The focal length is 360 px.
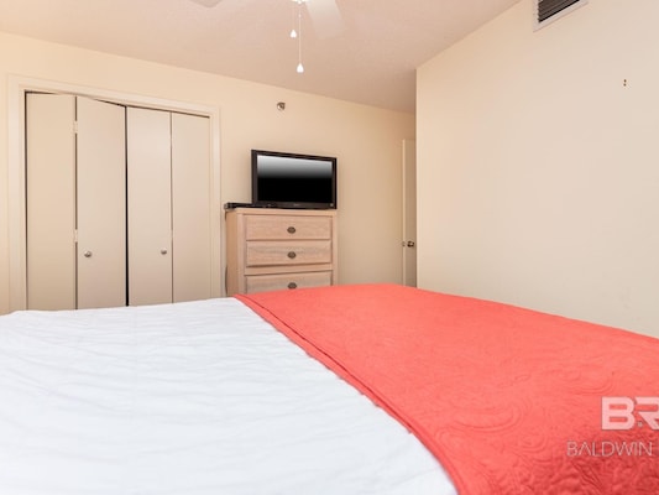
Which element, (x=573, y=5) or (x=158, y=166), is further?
(x=158, y=166)

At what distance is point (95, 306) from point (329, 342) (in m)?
2.64

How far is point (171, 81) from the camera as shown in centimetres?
310

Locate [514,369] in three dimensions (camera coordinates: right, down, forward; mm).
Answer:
(401, 262, 756)

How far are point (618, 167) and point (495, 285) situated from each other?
39.1 inches

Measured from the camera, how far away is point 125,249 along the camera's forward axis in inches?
119

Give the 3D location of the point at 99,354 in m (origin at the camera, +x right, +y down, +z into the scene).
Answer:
(-0.58, 0.27, 0.97)

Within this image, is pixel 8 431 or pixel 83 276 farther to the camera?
pixel 83 276

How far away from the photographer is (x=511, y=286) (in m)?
2.25

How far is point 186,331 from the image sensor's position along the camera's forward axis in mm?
1193

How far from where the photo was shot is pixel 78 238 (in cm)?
287

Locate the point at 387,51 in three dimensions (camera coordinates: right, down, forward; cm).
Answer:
(45, -150, 276)

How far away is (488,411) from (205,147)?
3.20 metres

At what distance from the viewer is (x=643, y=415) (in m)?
0.62

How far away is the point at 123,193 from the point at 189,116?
85cm

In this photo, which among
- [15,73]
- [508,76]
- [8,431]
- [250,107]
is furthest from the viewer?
[250,107]

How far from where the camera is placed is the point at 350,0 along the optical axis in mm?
2177

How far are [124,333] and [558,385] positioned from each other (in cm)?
118

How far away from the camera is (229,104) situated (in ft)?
10.8

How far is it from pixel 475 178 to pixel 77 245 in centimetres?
298

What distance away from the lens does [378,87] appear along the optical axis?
344 centimetres

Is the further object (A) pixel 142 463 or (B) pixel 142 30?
(B) pixel 142 30

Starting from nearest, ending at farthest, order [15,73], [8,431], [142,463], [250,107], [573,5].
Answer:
[142,463] < [8,431] < [573,5] < [15,73] < [250,107]
